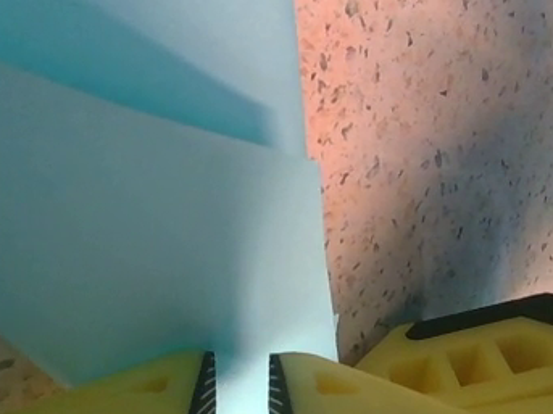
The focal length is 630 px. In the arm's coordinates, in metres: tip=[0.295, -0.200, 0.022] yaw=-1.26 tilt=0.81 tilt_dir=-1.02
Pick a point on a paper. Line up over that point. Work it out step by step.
Paper: at (42, 89)
Spot straight below the gripper: (224, 369)
Error right in the picture ≈ -0.024 m
Error up in the picture ≈ 0.047 m
Picture right, in the arm's axes = (cos(yaw), sin(yaw)) = (cos(-1.26), sin(-1.26)) = (0.306, -0.952)
Picture up, in the arm's axes = (-sin(yaw), cos(yaw)) = (0.952, 0.306)
Move = error right × picture right + error up × picture up = -0.024 × (0.306, -0.952) + 0.047 × (0.952, 0.306) = (0.037, 0.037) m
Goal = tip + move = (0.295, -0.200) + (0.037, 0.037) = (0.332, -0.163) m
Length of the move = √(0.037² + 0.037²) = 0.052 m
Lined up already (within 0.02 m)? 0.052 ≥ 0.02, so no
